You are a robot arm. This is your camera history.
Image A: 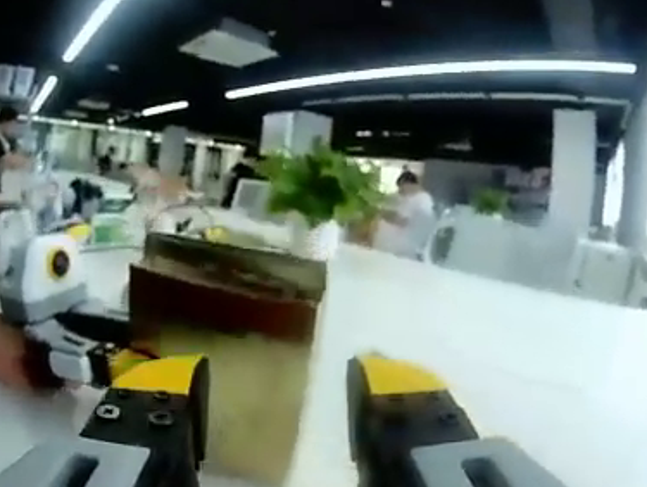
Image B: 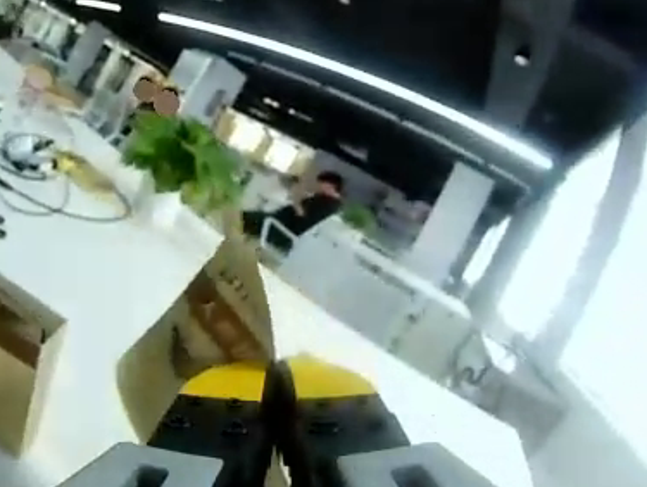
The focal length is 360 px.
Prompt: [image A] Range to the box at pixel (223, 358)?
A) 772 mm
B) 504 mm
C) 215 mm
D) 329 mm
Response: C

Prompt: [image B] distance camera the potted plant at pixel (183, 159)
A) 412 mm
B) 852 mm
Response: B

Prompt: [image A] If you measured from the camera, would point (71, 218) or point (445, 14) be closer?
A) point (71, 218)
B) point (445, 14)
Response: A

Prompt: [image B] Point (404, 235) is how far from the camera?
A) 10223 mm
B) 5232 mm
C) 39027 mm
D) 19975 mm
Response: B

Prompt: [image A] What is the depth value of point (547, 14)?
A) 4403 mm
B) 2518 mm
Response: B

